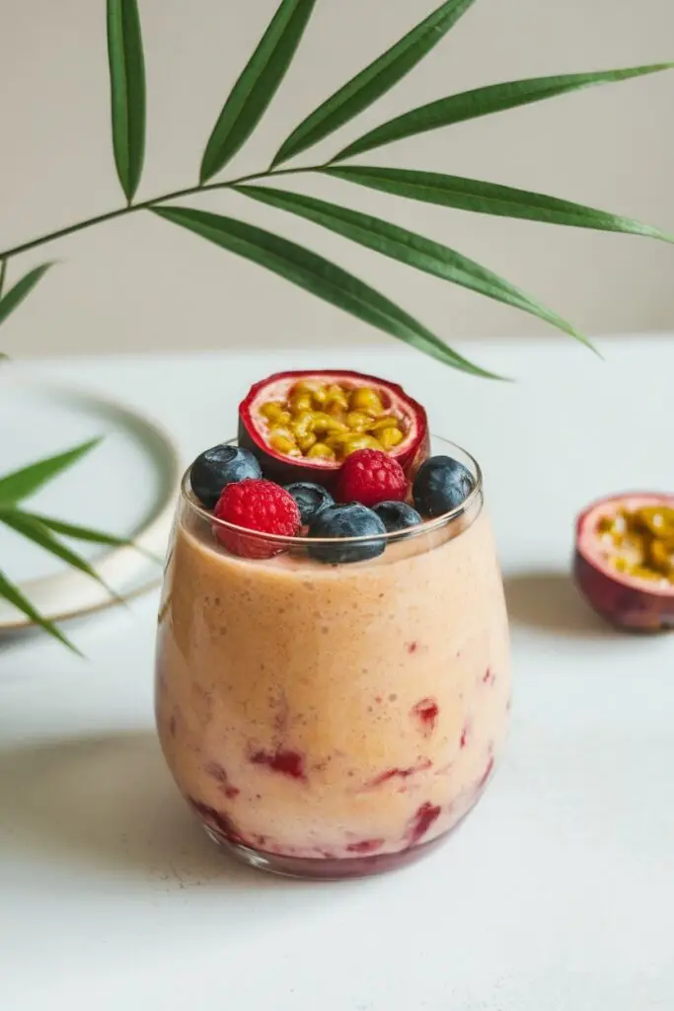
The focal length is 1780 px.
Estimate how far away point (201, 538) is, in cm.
44.2
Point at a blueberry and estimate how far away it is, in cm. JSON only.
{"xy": [345, 528], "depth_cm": 42.4}
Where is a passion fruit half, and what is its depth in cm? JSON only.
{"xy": [330, 424], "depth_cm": 47.5}
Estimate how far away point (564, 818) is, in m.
0.488
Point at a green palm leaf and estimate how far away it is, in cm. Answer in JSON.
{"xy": [410, 250], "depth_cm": 42.0}
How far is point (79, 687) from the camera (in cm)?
54.6
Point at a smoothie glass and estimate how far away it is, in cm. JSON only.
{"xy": [335, 688], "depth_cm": 42.9}
